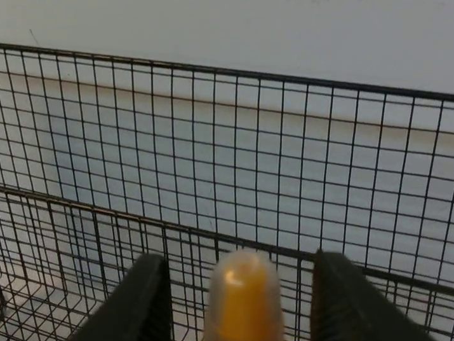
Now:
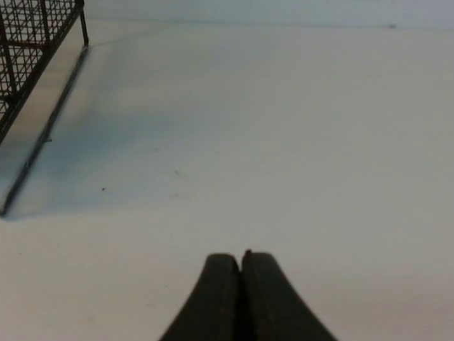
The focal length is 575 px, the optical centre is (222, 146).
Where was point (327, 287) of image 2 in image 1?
out of view
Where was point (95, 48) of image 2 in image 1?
out of view
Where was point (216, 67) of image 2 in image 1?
out of view
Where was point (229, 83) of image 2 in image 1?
out of view
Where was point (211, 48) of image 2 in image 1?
out of view
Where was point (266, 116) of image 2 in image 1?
out of view
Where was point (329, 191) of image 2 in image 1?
out of view
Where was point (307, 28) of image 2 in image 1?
out of view
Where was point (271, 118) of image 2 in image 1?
out of view
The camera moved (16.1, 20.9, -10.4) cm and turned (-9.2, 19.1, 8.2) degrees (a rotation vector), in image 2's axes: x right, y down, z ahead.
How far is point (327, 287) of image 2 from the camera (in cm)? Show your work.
Same point in image 1: out of view, so can't triangulate
Depth by eye ≈ 32.1 cm
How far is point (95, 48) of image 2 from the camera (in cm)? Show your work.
Same point in image 1: out of view, so can't triangulate
Depth by eye ≈ 53.8 cm
